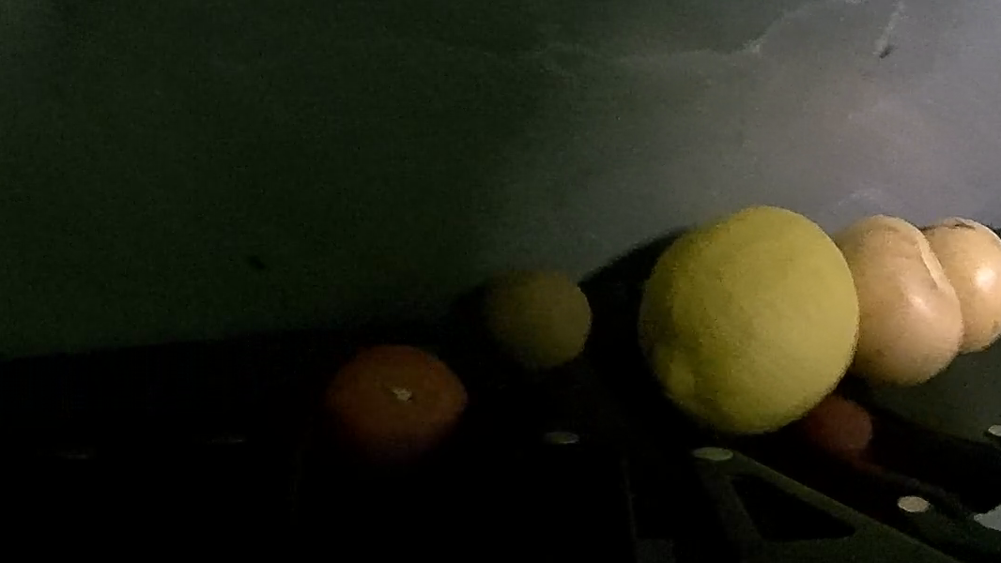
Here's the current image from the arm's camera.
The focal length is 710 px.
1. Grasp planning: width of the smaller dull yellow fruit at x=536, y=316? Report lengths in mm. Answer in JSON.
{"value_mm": 27}
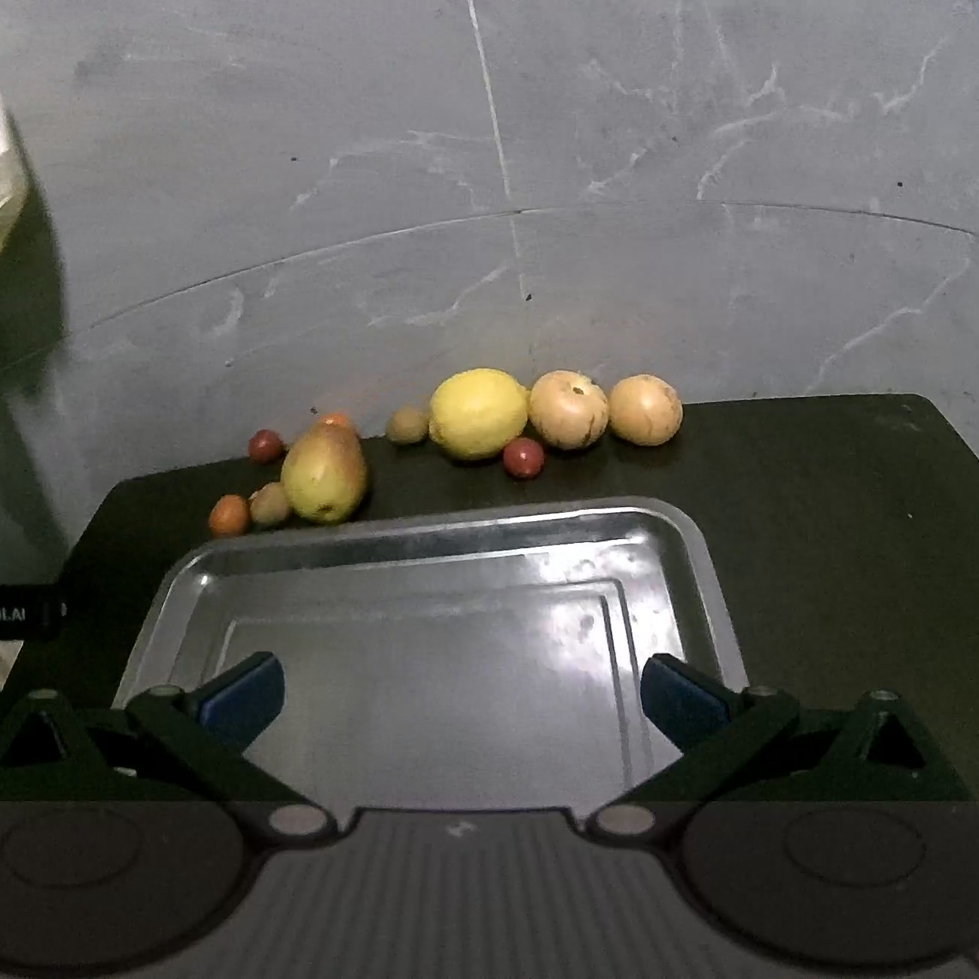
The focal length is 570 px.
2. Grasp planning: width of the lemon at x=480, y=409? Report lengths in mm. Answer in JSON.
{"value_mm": 56}
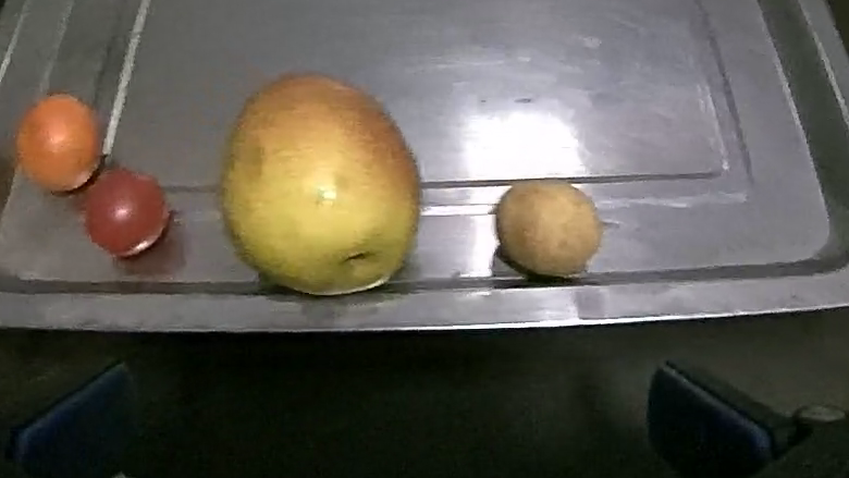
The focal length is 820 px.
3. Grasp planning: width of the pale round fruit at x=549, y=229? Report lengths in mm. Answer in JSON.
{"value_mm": 29}
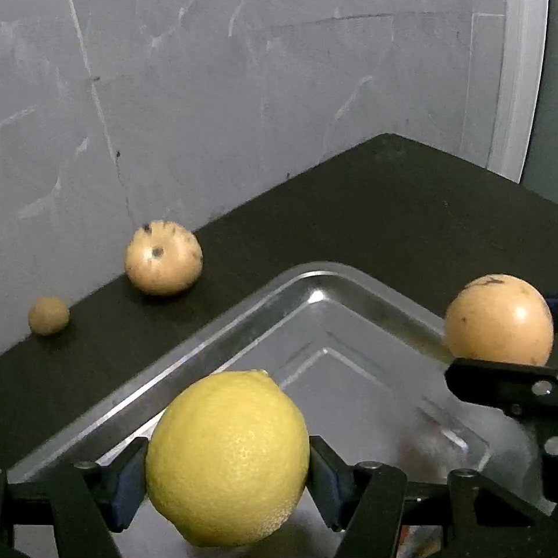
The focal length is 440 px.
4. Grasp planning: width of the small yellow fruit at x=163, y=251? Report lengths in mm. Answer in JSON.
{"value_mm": 47}
